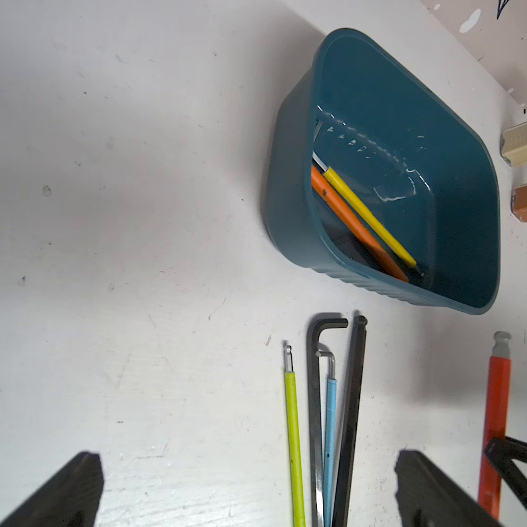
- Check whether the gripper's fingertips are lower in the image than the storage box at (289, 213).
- yes
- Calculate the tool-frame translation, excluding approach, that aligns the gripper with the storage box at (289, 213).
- 26 mm to the right, 28 mm up
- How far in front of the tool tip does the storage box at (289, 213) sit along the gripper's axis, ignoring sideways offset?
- 147 mm
